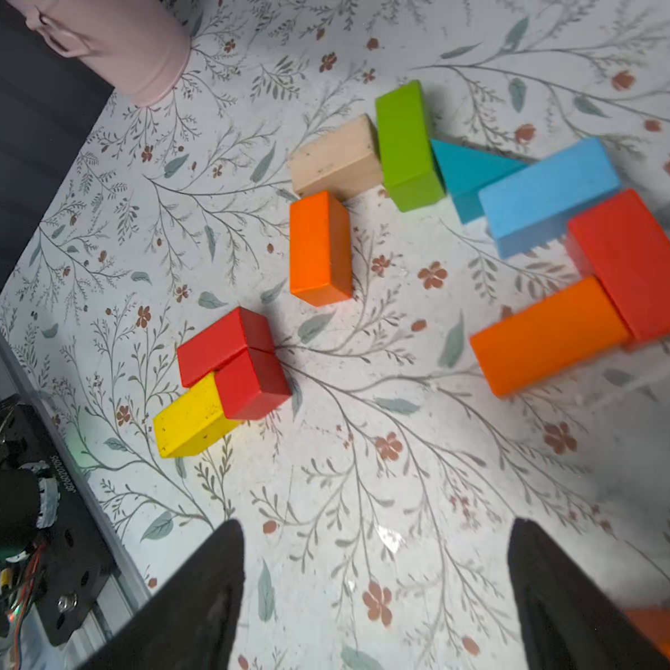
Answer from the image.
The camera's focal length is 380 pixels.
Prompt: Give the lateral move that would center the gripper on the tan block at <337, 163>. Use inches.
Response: left by 1.2 inches

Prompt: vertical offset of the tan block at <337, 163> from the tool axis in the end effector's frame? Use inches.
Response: up by 2.7 inches

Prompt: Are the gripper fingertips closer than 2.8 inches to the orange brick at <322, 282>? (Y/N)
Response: N

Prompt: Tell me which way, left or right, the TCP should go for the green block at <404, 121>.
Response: right

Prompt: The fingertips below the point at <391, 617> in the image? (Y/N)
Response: N

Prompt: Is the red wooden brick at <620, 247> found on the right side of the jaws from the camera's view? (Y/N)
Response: Y

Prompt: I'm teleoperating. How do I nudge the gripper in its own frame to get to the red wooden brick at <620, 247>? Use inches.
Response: right by 4.0 inches; up by 1.8 inches; forward by 3.9 inches

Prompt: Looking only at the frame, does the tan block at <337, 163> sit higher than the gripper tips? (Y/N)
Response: Y

